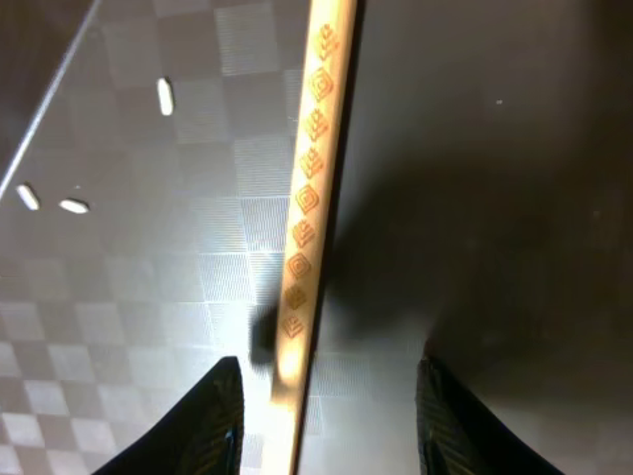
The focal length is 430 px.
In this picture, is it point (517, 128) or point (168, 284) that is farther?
point (168, 284)

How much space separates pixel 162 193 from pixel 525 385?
0.301 ft

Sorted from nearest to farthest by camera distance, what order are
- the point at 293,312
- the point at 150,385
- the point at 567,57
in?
the point at 567,57
the point at 293,312
the point at 150,385

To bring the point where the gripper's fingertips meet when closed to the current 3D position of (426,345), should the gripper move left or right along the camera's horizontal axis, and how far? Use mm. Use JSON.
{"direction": "right", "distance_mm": 20}

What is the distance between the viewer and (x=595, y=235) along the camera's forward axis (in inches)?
3.15

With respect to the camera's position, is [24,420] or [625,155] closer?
[625,155]

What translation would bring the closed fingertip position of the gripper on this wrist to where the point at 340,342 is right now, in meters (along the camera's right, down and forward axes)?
(0.001, -0.010, 0.004)

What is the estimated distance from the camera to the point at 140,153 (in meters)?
0.10

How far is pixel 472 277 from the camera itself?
3.45 inches

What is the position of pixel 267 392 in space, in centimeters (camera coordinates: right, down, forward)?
(-1.2, 3.9, 10.8)

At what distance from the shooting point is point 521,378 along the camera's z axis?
92mm

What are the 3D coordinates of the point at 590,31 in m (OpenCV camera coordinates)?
(0.047, -0.035, 0.070)

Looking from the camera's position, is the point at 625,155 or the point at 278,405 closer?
the point at 625,155

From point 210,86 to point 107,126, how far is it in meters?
0.03

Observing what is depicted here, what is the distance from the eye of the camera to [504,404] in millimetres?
95

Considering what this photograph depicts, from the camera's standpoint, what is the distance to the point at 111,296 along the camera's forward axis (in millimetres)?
110

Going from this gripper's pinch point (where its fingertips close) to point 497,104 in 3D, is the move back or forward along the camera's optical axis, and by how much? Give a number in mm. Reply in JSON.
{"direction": "back", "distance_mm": 18}

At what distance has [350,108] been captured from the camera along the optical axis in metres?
0.08

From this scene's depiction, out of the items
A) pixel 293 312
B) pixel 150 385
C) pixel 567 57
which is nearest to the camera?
pixel 567 57

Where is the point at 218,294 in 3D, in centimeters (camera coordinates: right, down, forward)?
(-2.3, 1.4, 10.2)

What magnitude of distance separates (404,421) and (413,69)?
79 millimetres

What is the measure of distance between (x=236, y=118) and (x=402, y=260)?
4.6 cm

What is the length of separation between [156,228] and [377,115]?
5.7 centimetres

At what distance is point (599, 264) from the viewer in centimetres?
8.1

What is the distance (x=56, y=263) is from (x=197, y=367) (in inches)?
1.74

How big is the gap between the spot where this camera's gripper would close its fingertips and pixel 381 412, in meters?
0.02

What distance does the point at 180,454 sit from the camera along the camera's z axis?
0.06 metres
